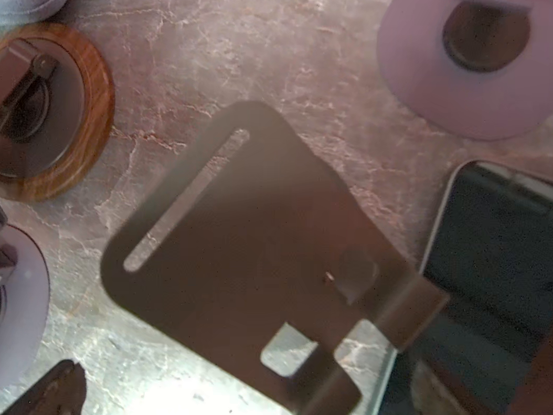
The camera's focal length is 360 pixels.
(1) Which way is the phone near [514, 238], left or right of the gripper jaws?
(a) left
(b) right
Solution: (b) right
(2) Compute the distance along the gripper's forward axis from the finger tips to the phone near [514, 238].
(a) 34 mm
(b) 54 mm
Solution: (b) 54 mm
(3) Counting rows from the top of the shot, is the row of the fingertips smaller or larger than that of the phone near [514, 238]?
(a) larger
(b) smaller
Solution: (a) larger
